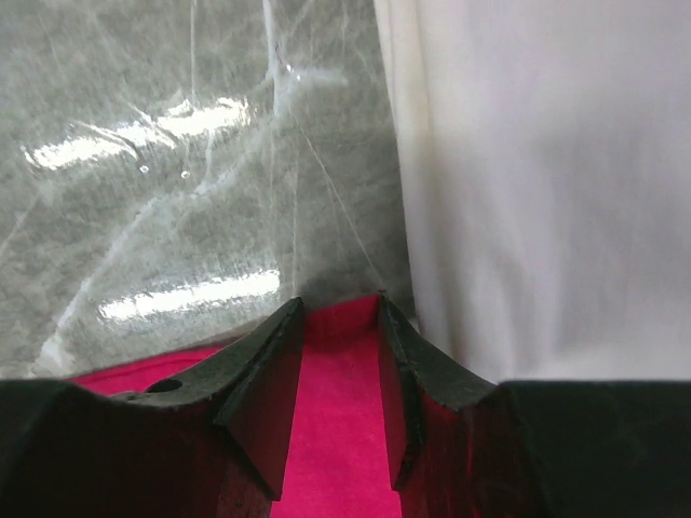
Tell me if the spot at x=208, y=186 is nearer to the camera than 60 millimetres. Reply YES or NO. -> NO
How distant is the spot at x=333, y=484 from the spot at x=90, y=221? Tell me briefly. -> Estimated: 141 millimetres.
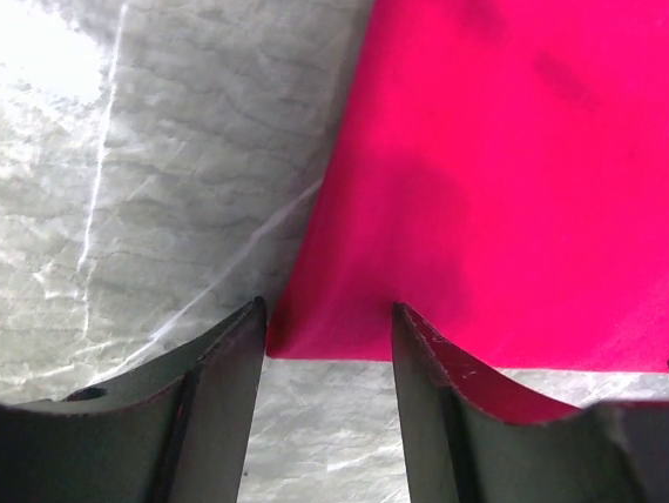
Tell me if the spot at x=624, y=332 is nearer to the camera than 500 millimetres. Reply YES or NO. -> YES
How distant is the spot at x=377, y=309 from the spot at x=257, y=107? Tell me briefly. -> Estimated: 74 millimetres.
